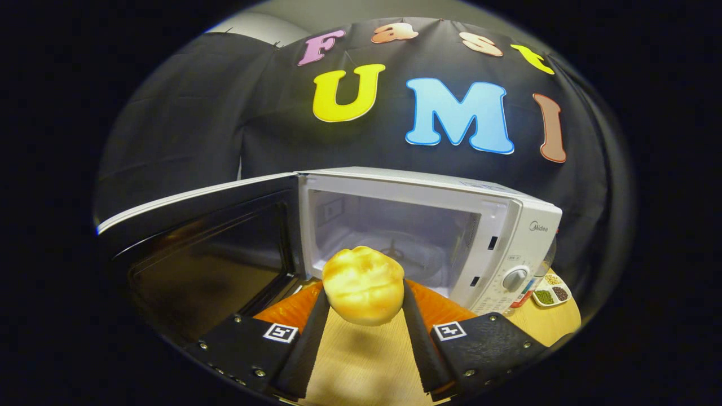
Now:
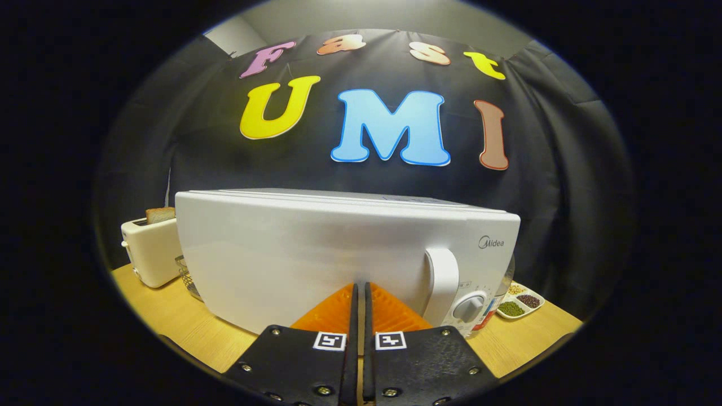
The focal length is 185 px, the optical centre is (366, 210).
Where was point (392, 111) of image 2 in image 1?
[460, 100]
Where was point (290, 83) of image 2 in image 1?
[355, 71]
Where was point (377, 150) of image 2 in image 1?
[448, 135]
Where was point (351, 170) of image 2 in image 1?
[424, 153]
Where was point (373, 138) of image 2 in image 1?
[444, 125]
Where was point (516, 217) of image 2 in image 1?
[559, 209]
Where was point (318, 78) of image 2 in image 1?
[382, 66]
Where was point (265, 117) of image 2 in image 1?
[338, 102]
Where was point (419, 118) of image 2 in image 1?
[485, 108]
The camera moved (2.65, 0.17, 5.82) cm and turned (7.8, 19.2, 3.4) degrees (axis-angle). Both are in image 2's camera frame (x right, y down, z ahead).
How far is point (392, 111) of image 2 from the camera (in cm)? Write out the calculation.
In image 1: (460, 100)
Lens distortion: too large to triangulate
Depth by eye ≈ 47.5 cm
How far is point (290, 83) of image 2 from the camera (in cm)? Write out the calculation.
In image 1: (355, 71)
Lens distortion: too large to triangulate
Depth by eye ≈ 48.2 cm
